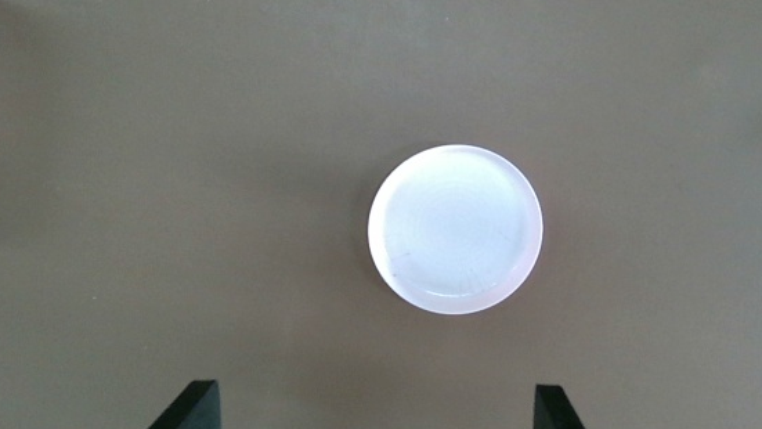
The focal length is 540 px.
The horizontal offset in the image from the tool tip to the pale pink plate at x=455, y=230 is 5.7 cm to the right.
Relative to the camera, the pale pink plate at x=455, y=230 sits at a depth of 58.3 cm.
